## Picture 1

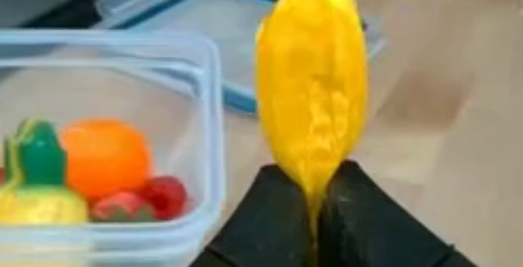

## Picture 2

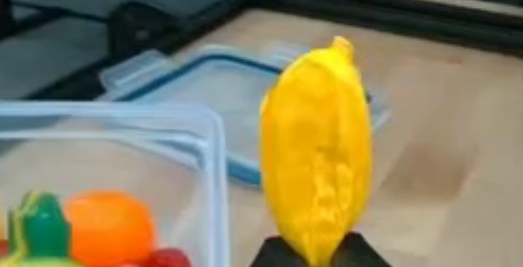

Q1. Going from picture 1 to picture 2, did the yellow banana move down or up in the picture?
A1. down

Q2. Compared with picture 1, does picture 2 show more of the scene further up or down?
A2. up

